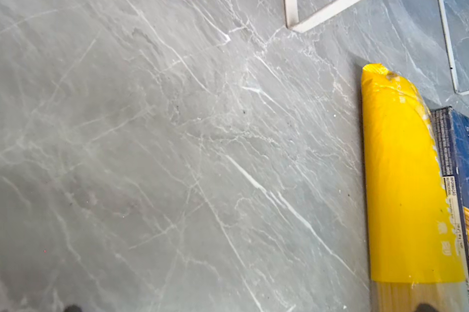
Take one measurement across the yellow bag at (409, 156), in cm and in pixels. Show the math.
Physical span ≈ 14.3 cm
Opposite edges: (405, 78), (418, 282)
Apparent span = √((418 - 405)² + (282 - 78)²) = 204 px
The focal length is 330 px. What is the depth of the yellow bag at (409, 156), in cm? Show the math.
Distance from the camera = focal length × physical span / apparent span = 330 × 14.3 / 204 = 23.1 cm
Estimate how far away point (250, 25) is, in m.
0.21
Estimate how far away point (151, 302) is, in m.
0.14
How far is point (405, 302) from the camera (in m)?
0.23
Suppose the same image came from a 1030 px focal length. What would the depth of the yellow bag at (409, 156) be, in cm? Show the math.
Distance from the camera = focal length × physical span / apparent span = 1030 × 14.3 / 204 = 72.2 cm
